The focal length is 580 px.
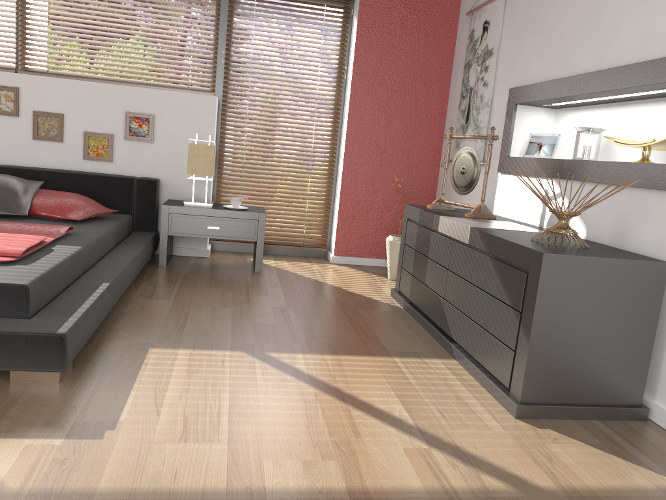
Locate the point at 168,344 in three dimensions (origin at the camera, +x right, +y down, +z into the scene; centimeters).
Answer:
(-71, 41, 247)

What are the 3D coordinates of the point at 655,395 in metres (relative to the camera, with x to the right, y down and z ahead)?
(1.23, 0.55, 2.20)

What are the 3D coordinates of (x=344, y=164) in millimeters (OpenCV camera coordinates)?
(90, -675, 4554)

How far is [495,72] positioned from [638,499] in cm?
282

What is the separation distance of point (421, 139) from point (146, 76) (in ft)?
7.15

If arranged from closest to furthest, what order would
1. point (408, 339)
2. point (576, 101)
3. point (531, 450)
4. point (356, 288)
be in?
point (531, 450) < point (408, 339) < point (576, 101) < point (356, 288)

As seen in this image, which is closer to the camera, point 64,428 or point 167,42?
point 64,428

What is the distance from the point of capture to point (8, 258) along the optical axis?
2.33m

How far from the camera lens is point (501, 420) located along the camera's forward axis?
2057 mm

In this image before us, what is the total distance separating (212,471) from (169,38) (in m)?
3.66

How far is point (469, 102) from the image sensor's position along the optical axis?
4127 millimetres

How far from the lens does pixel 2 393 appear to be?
1.88 meters

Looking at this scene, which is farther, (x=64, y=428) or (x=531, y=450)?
(x=531, y=450)

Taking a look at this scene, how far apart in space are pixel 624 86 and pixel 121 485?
2.43 meters

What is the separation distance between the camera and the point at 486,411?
211 centimetres

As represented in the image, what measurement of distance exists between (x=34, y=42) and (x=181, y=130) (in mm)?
1286

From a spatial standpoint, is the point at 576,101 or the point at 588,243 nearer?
the point at 588,243

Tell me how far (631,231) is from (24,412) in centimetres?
235

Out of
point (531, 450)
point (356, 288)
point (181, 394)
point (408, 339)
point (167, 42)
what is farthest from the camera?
point (167, 42)

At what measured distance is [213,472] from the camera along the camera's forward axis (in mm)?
1548

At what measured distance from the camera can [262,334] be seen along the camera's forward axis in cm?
273

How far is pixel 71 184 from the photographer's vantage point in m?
3.98

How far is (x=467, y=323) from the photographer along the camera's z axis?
2594 millimetres
